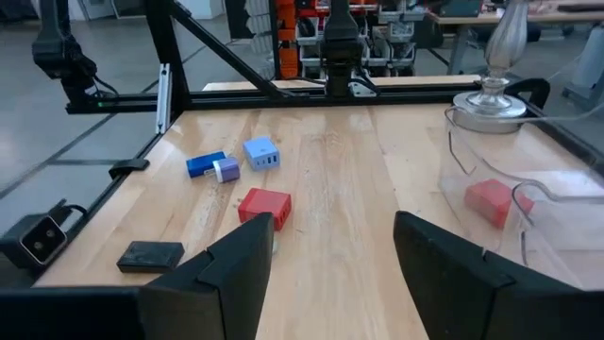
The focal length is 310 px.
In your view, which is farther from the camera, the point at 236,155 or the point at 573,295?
the point at 236,155

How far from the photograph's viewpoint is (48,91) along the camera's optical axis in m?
3.455

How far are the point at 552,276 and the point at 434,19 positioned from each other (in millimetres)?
2150

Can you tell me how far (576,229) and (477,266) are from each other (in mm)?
409

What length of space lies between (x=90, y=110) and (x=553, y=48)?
4.443m

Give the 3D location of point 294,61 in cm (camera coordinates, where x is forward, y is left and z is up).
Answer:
(261.4, 8.1, 93.6)

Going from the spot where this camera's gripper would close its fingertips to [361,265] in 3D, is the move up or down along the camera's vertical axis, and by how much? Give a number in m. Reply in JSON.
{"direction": "down", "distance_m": 0.085}

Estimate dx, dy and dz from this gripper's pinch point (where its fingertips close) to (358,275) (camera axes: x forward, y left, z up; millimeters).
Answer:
(212, -46, -92)

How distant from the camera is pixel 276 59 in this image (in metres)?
2.651

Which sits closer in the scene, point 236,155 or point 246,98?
point 236,155

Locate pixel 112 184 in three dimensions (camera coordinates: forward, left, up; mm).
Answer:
(479, 304, -22)

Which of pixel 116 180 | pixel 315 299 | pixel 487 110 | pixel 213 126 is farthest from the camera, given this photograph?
pixel 213 126

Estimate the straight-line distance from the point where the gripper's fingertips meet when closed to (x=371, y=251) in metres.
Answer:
0.257

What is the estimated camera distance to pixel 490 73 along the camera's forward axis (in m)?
0.552

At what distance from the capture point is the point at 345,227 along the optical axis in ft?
1.243

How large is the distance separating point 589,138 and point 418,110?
281 mm

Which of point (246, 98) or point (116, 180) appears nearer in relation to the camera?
point (116, 180)

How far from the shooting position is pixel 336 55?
625 millimetres

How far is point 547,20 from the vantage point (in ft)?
6.107

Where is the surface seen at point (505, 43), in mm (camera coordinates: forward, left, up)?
(508, -340, 214)

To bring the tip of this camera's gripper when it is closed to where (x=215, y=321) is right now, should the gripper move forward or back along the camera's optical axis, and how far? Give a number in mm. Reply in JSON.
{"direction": "back", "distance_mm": 52}

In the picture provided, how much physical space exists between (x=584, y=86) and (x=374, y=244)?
3.333 m

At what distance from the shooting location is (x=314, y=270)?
328 millimetres

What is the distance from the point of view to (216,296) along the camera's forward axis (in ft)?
0.186

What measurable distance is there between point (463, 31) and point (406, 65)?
22.00 inches

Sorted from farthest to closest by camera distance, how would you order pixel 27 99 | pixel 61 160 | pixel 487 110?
pixel 27 99 → pixel 61 160 → pixel 487 110

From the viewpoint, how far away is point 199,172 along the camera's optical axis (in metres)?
0.480
